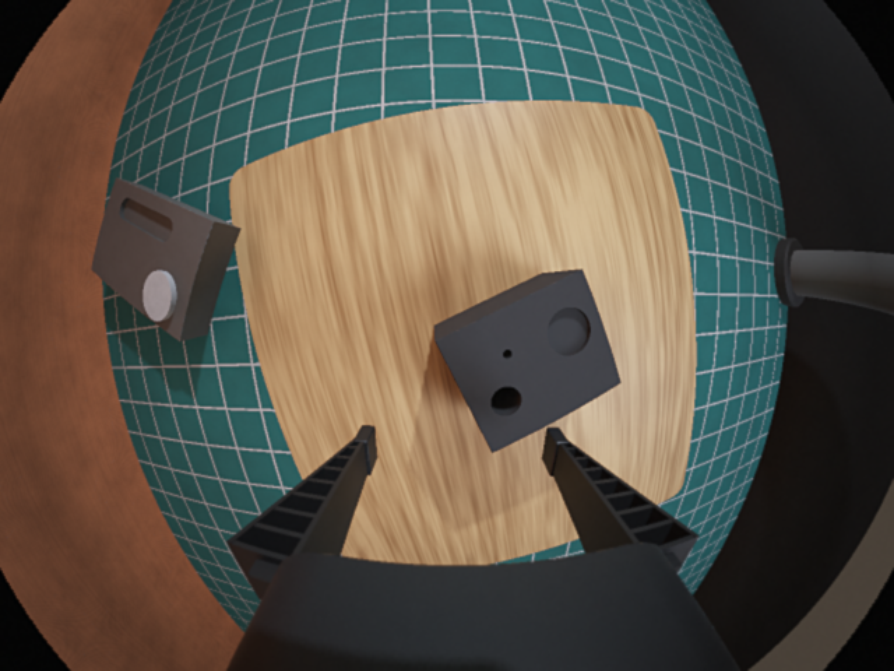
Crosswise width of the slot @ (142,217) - 20 mm
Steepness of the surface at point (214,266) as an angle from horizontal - 90°
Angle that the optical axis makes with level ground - 81°
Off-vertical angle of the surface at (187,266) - 90°
